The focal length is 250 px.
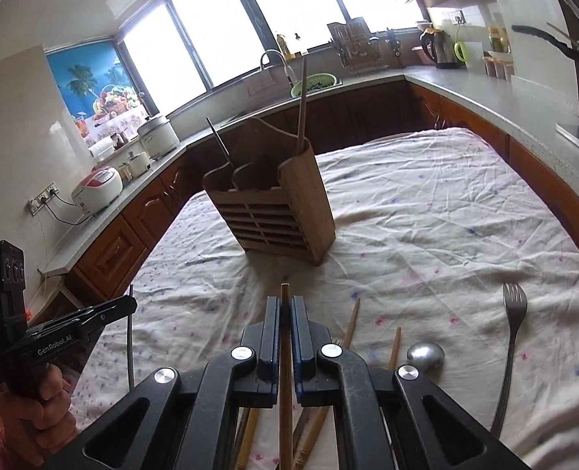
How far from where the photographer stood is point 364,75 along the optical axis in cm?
127.5

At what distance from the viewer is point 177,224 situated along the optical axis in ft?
1.99

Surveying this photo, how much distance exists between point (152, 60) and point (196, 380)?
2.76m

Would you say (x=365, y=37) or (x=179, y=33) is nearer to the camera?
(x=365, y=37)

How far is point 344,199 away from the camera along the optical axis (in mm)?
411

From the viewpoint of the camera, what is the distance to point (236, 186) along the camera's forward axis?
0.968ft

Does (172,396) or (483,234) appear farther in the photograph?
(483,234)

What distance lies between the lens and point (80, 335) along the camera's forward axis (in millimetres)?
128

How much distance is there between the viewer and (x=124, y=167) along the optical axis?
1.34m

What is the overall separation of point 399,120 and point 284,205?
1249mm

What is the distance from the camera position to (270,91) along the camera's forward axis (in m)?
1.70

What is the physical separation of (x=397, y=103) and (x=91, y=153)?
2013 mm

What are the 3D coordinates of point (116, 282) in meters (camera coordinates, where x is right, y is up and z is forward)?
(-0.796, -0.219, 0.942)

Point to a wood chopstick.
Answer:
[285,385]

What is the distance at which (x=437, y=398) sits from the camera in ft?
0.15

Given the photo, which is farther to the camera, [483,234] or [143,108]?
[143,108]

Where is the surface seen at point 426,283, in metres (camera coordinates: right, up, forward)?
(0.146, -0.051, 0.235)

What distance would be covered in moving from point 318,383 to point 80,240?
4.140ft
